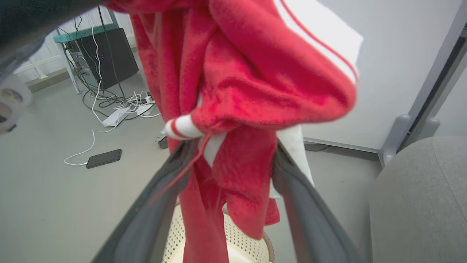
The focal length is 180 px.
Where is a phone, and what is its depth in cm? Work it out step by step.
Position in the image: (109, 157)
Edges: (87, 163), (121, 154)
Apparent span = sqrt((121 - 87)^2 + (163 - 154)^2) = 35 px
Real span: about 16.8 cm
Depth = focal length * real span / apparent span = 180 * 16.8 / 35 = 86.4 cm
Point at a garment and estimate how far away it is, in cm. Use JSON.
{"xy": [249, 60], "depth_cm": 6.4}
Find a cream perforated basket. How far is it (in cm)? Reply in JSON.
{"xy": [249, 250], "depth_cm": 45.5}
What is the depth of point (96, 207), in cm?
66.2
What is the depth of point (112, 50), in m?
1.674
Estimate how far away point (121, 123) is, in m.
1.145
